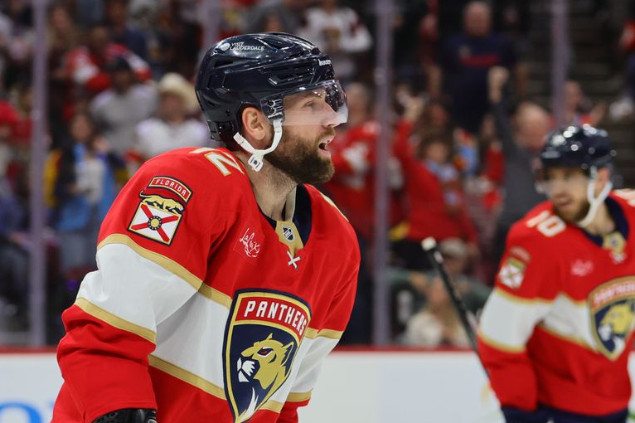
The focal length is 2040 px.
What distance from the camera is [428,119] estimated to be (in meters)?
10.3

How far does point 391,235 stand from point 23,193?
1.77 metres

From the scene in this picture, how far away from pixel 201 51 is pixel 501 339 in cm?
421

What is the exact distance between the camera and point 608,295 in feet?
20.8

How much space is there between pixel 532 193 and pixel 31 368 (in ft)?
10.6

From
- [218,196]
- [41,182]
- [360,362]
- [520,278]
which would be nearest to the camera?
[218,196]

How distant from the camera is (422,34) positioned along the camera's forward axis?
10.2m

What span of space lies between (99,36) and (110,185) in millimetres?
980

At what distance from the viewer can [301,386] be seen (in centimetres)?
419

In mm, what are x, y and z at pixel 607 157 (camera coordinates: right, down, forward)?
(922, -173, 6510)

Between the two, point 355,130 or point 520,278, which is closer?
point 520,278

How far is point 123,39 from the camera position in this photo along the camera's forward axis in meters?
10.4

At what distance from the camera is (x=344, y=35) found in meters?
10.4

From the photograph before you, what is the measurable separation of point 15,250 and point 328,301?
5930 mm

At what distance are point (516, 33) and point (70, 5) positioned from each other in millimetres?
2259

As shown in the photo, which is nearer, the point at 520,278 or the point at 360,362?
the point at 520,278

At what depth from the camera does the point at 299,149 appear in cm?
371

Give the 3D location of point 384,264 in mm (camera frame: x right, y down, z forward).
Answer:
(320, 253, 9805)

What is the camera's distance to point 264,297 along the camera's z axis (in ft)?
11.6

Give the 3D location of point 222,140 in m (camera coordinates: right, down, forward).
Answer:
(-0.18, -0.13, 3.79)

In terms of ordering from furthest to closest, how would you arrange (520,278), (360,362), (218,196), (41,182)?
(41,182) > (360,362) > (520,278) > (218,196)

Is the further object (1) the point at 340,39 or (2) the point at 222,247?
(1) the point at 340,39

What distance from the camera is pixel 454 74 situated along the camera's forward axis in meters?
10.4
